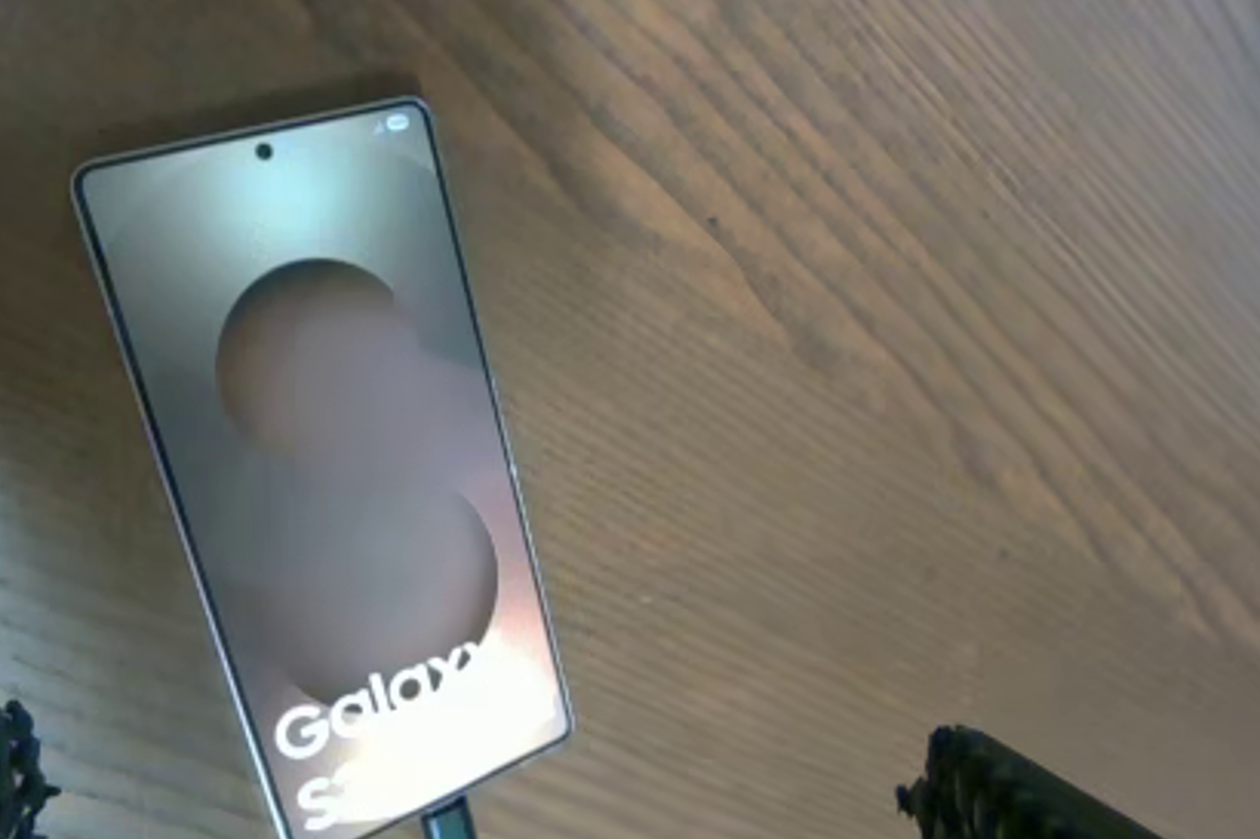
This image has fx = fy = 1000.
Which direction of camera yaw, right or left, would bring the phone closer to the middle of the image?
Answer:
left
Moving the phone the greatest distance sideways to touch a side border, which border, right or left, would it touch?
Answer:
right
